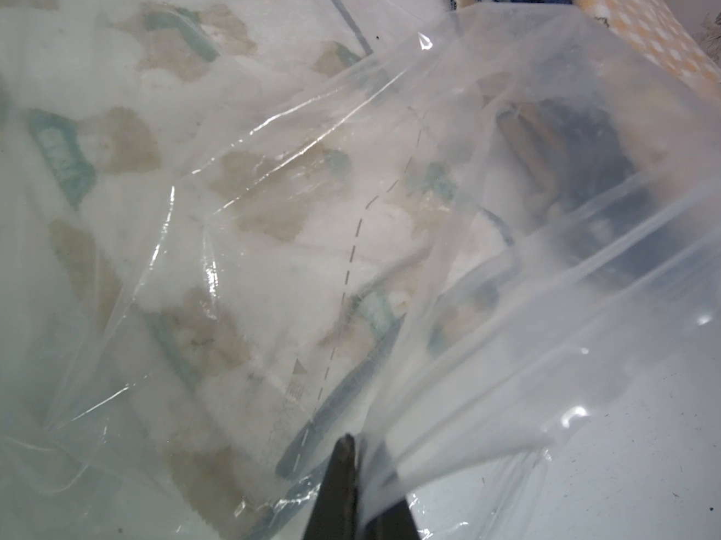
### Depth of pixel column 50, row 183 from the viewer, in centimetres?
20.7 centimetres

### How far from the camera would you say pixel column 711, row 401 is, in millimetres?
365 millimetres

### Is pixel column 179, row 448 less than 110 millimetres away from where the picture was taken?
no

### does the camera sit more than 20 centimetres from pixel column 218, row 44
yes

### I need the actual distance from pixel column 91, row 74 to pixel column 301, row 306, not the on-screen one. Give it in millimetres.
194 millimetres

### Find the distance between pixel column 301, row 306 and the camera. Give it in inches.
9.2 inches

